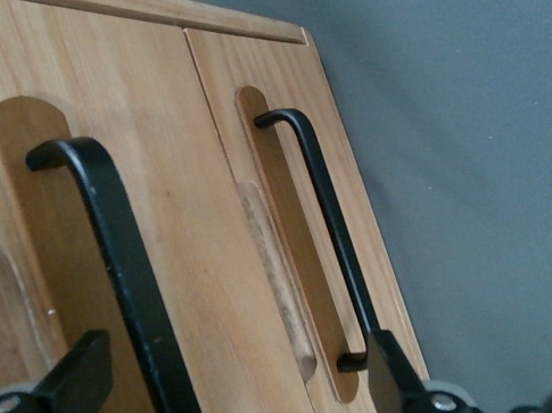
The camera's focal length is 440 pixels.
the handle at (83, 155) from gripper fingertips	8cm
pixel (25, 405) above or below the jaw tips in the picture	below
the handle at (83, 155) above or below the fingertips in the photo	above
